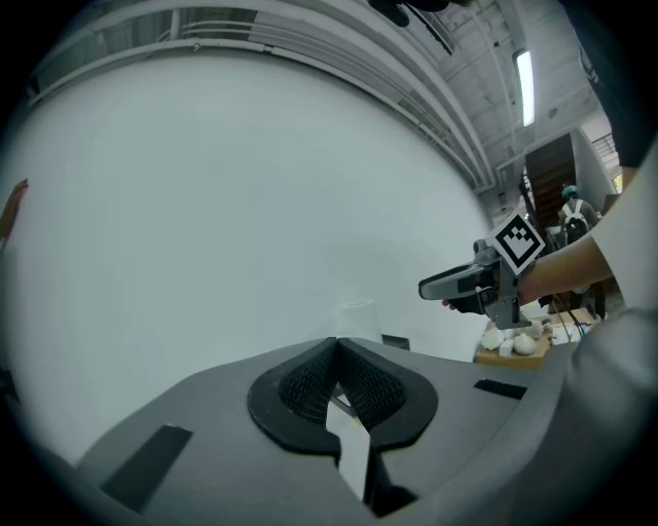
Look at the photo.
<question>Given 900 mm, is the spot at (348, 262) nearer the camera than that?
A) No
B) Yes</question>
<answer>B)</answer>
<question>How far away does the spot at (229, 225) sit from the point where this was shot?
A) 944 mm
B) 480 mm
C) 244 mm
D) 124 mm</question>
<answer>C)</answer>
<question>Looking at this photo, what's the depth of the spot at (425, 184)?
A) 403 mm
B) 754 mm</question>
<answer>B)</answer>
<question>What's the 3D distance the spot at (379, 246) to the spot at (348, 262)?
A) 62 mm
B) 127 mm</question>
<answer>B)</answer>
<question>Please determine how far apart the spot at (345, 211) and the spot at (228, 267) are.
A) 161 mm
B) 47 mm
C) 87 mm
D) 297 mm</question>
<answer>D)</answer>
